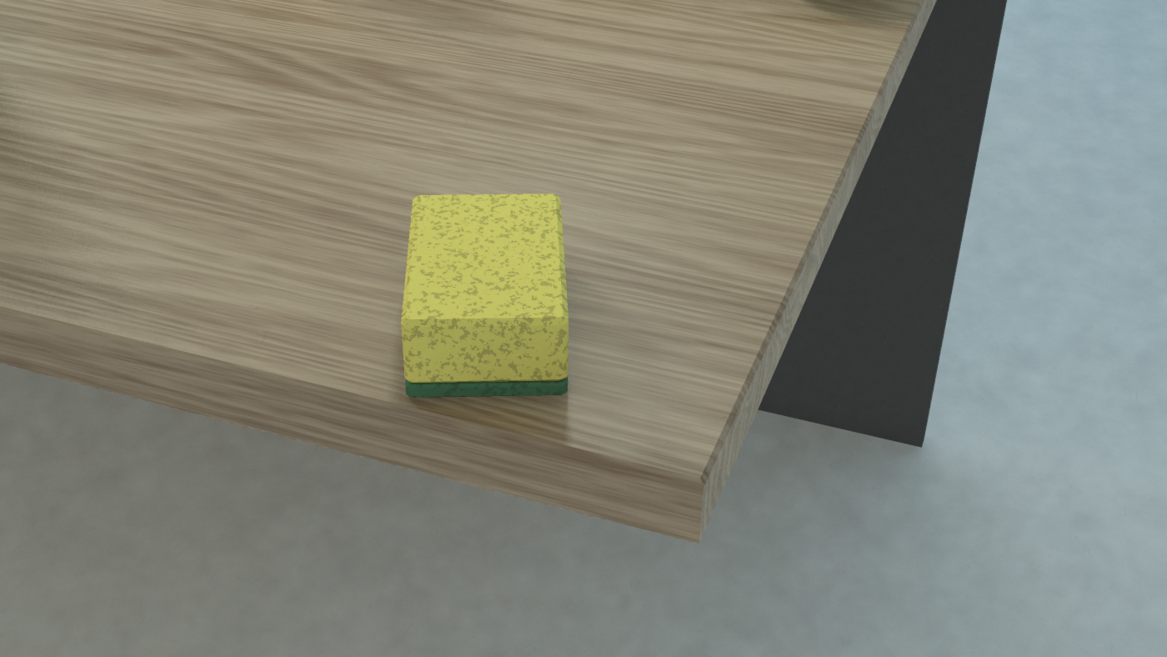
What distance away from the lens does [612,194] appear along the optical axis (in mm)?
666

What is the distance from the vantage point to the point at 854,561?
1.683m

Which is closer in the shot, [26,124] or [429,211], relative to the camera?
[429,211]

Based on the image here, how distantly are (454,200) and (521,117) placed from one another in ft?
0.477

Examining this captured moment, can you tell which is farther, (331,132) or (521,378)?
(331,132)

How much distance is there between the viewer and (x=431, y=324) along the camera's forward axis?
52.4 centimetres

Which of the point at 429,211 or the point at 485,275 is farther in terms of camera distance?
the point at 429,211

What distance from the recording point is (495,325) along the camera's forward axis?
1.722ft

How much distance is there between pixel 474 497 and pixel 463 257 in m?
1.229

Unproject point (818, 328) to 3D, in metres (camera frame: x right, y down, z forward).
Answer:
(0.286, 0.001, 1.807)

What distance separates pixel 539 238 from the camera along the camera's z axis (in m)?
0.570

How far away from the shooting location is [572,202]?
25.98 inches

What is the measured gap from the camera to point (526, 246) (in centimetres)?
56.5

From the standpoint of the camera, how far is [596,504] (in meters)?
0.529

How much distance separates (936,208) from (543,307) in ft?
3.976

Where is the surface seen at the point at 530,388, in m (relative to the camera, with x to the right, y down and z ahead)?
(-0.019, 0.022, 0.542)

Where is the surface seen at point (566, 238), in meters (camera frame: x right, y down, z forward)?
(-0.007, -0.039, 0.635)

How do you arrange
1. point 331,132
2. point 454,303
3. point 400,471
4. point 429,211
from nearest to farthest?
point 454,303 < point 429,211 < point 331,132 < point 400,471

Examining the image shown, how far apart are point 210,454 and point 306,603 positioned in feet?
0.958

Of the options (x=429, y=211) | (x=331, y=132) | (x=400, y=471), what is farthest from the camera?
(x=400, y=471)

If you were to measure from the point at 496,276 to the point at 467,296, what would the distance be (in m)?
0.017

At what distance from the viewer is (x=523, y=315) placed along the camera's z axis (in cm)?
52.7

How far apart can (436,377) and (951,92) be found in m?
1.170
